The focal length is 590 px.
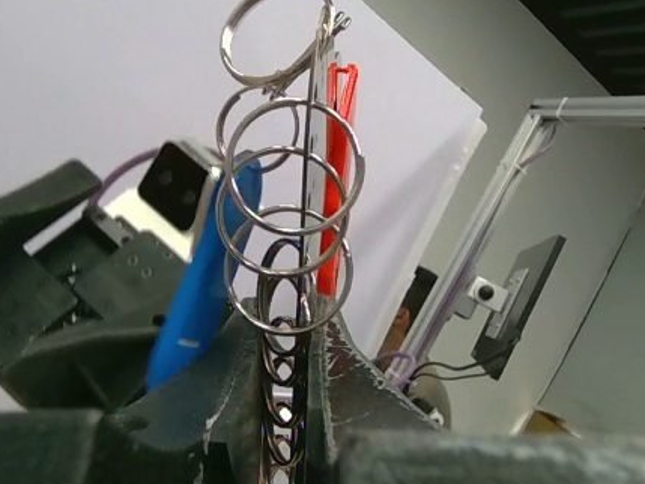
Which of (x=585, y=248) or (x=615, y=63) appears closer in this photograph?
(x=615, y=63)

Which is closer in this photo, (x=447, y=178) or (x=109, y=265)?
(x=109, y=265)

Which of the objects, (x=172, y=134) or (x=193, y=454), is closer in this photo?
(x=193, y=454)

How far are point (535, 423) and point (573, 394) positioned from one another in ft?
0.805

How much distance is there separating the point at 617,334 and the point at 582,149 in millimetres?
957

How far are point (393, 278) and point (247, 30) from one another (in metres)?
0.460

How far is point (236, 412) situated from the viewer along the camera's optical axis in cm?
7.9

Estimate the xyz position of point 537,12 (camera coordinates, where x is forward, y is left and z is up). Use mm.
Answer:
(2757, -1040, 1109)

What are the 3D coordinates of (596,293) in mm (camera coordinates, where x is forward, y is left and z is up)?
(3199, -1496, -281)

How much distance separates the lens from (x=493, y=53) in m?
2.669

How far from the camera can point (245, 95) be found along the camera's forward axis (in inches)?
31.10

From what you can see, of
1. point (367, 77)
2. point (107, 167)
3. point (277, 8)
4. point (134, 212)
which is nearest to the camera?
point (134, 212)

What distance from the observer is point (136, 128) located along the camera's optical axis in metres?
0.722

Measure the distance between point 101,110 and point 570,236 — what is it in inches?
110.91

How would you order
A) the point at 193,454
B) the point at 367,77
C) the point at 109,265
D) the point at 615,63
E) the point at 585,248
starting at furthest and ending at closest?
the point at 585,248 → the point at 615,63 → the point at 367,77 → the point at 109,265 → the point at 193,454

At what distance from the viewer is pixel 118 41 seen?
2.269 feet

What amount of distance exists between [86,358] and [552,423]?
10.422ft

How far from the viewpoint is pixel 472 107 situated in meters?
1.005

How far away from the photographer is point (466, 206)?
107.92 inches

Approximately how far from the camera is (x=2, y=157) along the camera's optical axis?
0.658 metres

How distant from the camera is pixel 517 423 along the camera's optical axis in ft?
10.204

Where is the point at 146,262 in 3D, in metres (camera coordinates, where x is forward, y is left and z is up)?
(0.307, 0.092, -0.010)

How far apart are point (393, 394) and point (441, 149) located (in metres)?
0.937
